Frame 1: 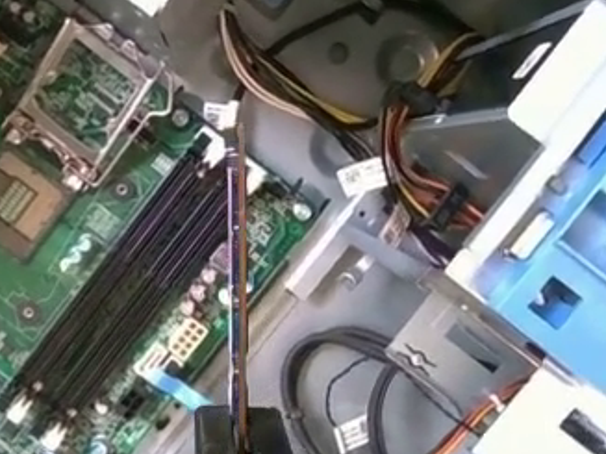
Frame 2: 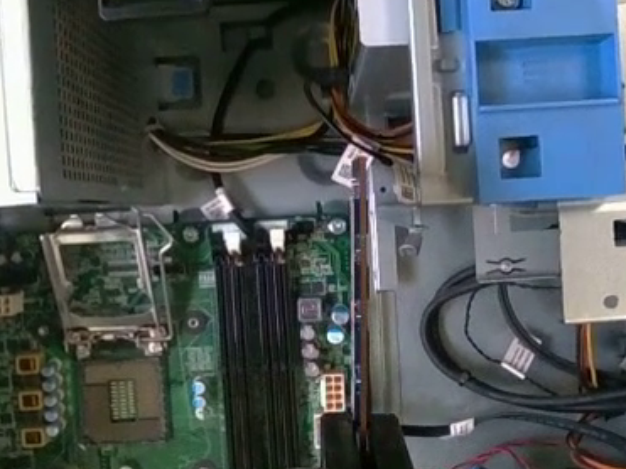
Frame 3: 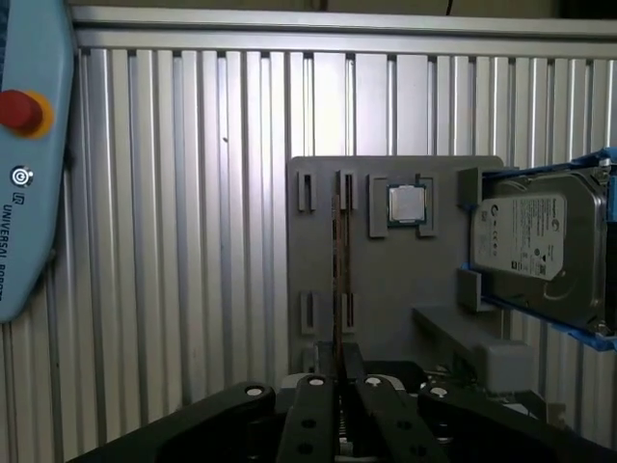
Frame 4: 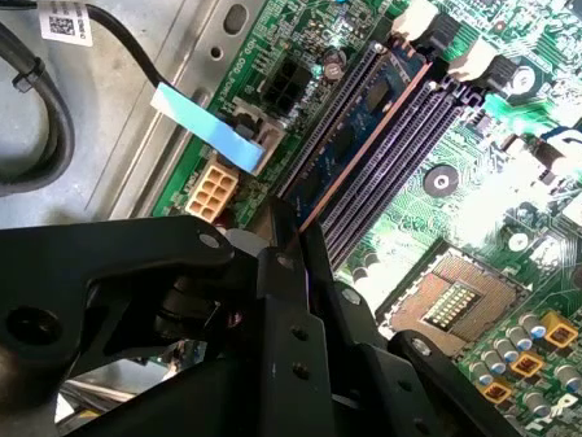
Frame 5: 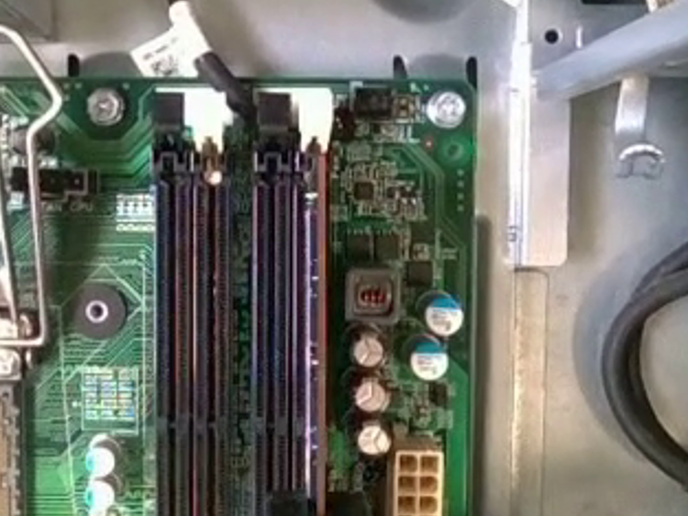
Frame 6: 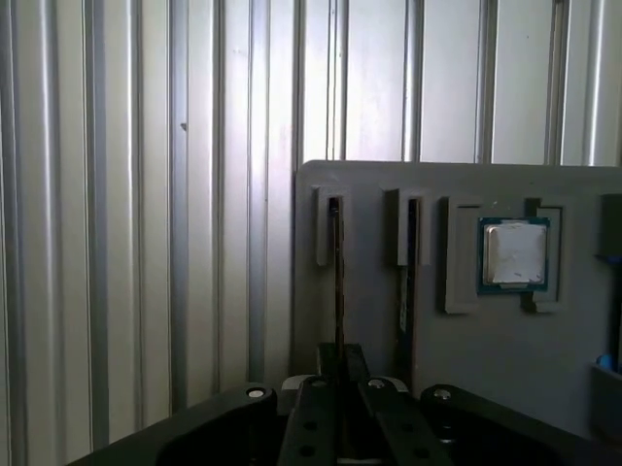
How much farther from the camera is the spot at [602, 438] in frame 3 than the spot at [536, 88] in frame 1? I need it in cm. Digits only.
18.4
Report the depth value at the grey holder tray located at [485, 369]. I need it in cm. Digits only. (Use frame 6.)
20.0
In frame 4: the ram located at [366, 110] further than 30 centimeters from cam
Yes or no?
No
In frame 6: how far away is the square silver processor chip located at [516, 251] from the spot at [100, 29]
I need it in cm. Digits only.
23.0
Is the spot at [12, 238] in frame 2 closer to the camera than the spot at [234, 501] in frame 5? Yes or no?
No
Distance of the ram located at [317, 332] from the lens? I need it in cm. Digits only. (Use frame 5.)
17.1
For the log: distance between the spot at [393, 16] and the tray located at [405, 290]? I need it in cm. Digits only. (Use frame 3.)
25.6
